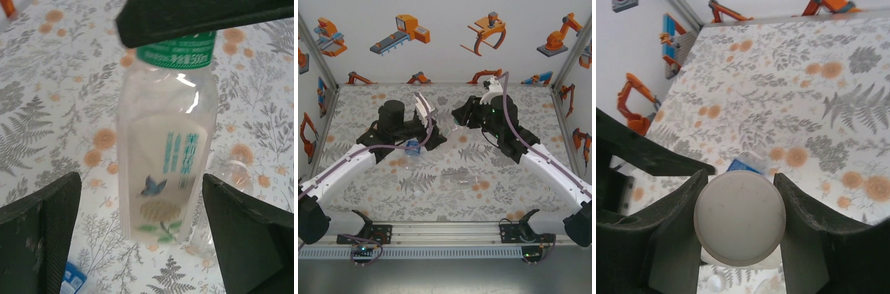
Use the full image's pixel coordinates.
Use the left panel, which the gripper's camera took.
### What is the lateral distance, with direction, from the gripper tips to the labelled bottle at (167,153)? No need to be exact. Write numbers in words.
fifteen millimetres to the right

### What is the distance between the camera and the labelled bottle at (167,153)? No need to be exact. Write numbers in words.
one hundred thirty-six millimetres

